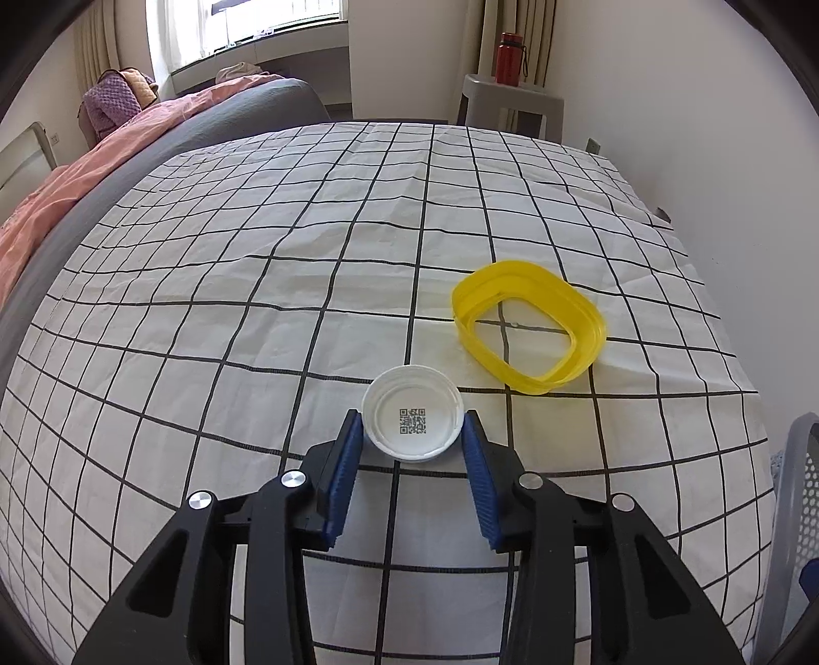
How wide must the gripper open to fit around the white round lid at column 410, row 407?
I'd estimate 40 mm.
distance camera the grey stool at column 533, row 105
The camera is 633 mm from the grey stool at column 533, row 105.
